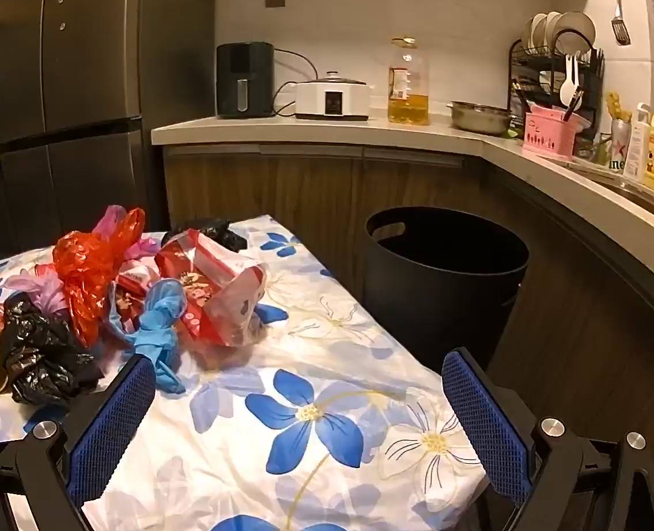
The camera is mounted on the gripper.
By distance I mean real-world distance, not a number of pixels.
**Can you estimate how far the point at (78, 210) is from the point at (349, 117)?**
About 38.3 inches.

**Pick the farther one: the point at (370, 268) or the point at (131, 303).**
The point at (370, 268).

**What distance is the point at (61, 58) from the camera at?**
About 27.3 inches.

